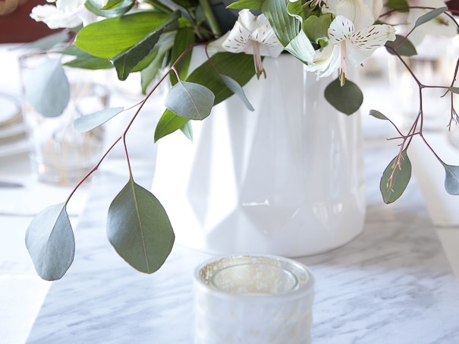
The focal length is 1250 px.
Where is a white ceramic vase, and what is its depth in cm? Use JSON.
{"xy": [267, 171], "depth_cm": 93.3}
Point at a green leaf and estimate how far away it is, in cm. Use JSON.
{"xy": [212, 82], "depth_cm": 91.4}
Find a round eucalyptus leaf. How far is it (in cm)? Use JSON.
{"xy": [139, 228], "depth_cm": 80.7}
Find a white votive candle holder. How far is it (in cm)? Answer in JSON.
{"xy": [251, 337], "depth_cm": 74.5}
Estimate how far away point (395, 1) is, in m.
0.98
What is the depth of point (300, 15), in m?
0.84
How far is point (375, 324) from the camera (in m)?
0.87
